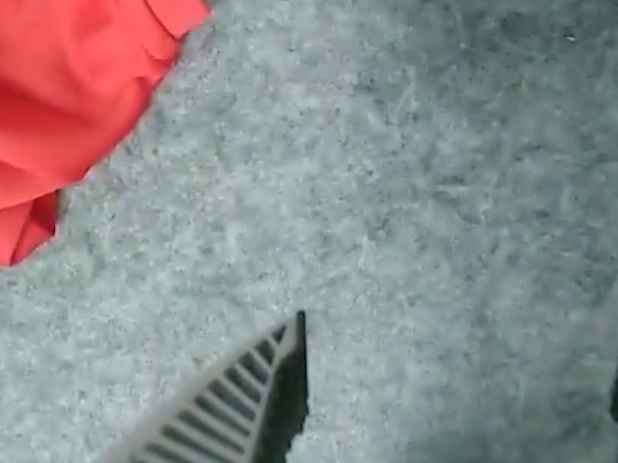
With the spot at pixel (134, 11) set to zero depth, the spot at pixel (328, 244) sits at three centimetres.
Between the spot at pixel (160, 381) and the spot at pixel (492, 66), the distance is fifteen centimetres.
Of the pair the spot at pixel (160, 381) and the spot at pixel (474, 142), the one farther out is the spot at pixel (160, 381).
